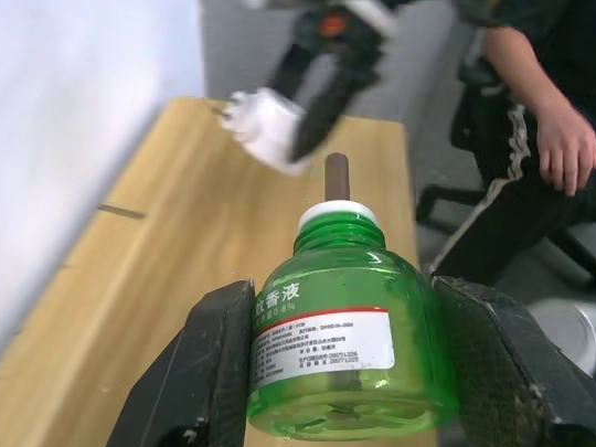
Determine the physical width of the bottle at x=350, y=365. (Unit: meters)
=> 0.038
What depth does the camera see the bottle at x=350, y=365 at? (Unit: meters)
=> 0.072
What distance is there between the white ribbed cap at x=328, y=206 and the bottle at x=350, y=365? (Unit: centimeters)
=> 4.3
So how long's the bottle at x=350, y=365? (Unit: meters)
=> 0.054
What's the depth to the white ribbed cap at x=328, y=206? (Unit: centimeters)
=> 10.3
